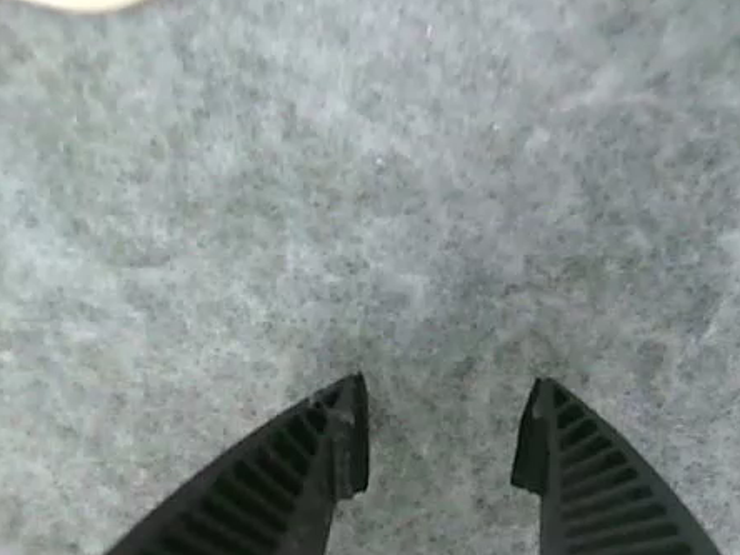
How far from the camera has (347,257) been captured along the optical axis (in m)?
0.129

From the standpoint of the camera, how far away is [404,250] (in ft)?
0.427

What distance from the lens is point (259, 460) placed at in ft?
0.336

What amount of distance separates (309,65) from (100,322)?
5.4 cm

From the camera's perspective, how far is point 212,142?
4.93 inches

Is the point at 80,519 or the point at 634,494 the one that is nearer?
the point at 634,494

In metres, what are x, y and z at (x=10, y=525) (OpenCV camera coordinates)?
(-0.058, 0.040, 0.127)

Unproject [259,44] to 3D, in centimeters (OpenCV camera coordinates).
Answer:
(-1.8, -3.8, 12.5)

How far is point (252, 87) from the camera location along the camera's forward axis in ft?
0.412

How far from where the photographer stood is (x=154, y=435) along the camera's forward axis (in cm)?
12.8

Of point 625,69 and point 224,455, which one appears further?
point 625,69

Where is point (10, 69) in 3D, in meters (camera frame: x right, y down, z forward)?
(-0.056, -0.032, 0.121)

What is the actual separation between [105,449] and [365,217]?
0.057 meters

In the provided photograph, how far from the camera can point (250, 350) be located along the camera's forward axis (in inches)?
5.06

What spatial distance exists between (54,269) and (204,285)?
0.076 feet

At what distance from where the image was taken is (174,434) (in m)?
0.128

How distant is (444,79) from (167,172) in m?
0.049

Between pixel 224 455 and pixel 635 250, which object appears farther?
pixel 635 250

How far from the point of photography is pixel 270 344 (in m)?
0.129

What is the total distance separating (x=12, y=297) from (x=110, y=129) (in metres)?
0.031

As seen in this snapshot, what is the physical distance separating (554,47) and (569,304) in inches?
1.78
